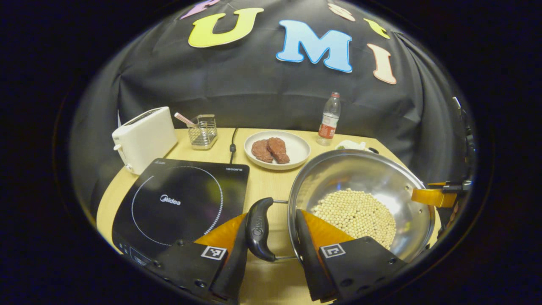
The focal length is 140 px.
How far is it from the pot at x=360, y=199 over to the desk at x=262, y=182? 23.1 cm
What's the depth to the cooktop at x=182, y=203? 18.8 cm
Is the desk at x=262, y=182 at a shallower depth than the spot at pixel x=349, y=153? no
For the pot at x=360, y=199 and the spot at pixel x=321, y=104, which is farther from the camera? the spot at pixel x=321, y=104
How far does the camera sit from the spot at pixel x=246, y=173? 28.1 cm
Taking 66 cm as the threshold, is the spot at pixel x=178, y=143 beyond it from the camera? no
